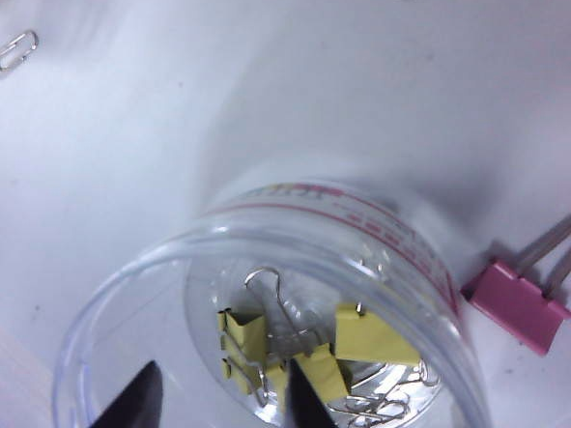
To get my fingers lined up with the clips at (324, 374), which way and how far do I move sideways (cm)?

Right 2.8 cm.

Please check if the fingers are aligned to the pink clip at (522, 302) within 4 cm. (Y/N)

N.

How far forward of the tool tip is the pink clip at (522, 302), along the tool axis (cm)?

3.3 cm.

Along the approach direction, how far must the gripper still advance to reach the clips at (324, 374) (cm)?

3.4 cm.

